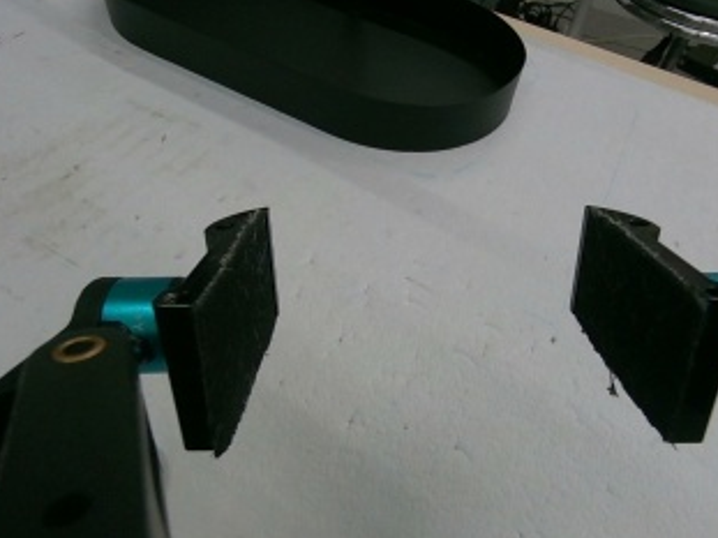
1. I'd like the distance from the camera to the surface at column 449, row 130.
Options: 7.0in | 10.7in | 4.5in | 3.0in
10.7in
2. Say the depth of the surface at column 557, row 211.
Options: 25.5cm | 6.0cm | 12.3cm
25.5cm
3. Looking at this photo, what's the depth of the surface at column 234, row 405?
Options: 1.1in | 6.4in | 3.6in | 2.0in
3.6in
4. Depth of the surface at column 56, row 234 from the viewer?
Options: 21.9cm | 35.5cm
21.9cm
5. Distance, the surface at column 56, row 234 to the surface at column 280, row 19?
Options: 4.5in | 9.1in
9.1in
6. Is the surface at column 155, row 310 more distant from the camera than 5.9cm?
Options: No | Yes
Yes
